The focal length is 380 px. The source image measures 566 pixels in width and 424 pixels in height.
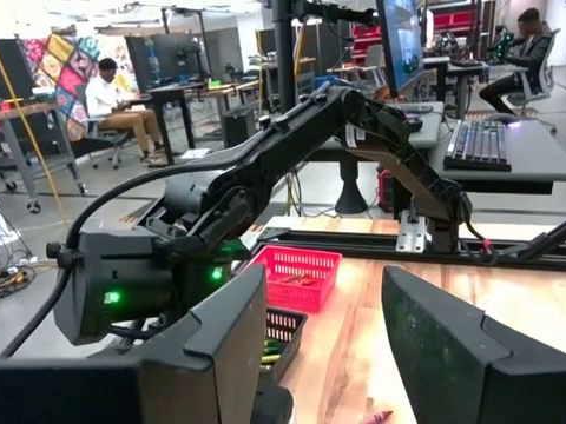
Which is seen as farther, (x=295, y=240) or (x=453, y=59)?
(x=453, y=59)

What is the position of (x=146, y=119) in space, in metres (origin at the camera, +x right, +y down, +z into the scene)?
(-1.623, -1.104, 4.592)

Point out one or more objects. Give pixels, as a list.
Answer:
- red mesh basket (294,273)

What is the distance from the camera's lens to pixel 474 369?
0.201ft

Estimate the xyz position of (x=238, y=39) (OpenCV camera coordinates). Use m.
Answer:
(-0.585, -2.294, 5.089)

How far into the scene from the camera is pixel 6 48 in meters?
3.831

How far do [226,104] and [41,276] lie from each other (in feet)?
10.249

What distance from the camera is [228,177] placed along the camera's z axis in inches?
12.31

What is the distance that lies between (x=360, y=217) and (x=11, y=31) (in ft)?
14.970

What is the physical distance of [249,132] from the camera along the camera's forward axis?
4.564 m

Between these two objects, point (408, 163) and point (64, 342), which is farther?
point (64, 342)

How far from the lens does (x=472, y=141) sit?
3.467 feet

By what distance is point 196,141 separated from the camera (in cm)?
492.1

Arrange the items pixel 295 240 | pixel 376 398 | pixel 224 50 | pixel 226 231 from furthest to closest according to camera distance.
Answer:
pixel 224 50 → pixel 295 240 → pixel 376 398 → pixel 226 231

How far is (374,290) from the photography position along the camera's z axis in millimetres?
653

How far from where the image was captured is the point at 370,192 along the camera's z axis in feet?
9.985

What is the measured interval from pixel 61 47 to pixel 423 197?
17.871ft

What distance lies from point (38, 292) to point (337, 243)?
2378mm
